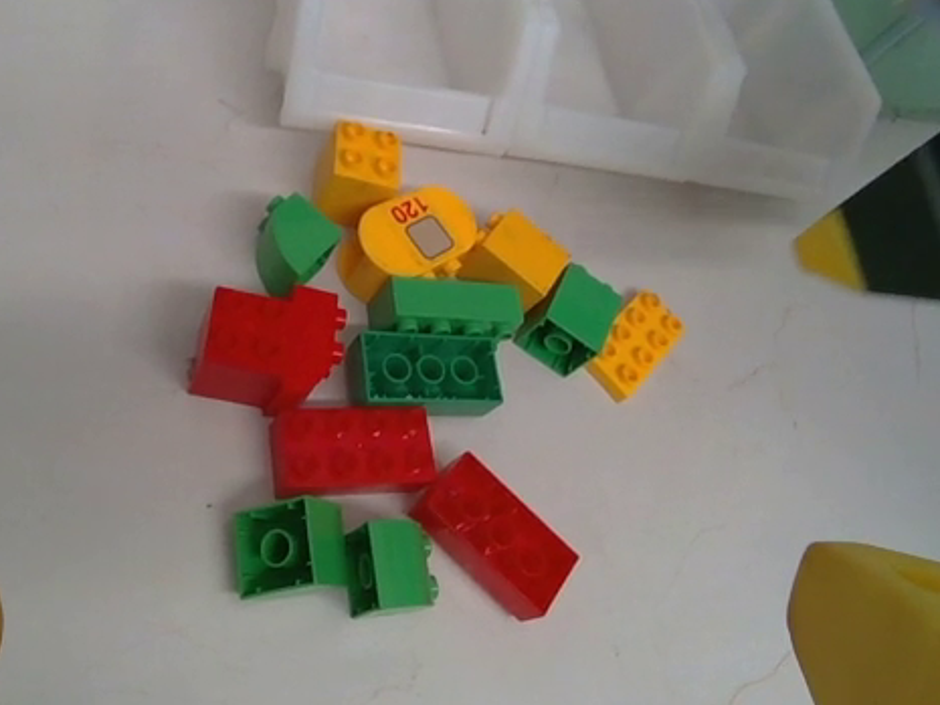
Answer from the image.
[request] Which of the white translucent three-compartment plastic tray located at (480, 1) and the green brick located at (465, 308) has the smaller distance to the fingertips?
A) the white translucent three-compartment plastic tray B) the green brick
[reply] B)
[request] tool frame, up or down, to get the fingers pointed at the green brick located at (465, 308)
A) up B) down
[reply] B)
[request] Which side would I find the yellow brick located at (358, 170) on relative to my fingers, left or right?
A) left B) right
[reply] A)
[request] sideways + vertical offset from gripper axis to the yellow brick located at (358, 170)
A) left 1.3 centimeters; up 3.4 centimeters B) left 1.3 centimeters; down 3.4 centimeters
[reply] B)
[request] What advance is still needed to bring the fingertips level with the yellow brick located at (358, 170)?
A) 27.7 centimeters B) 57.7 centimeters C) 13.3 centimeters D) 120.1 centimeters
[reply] A)
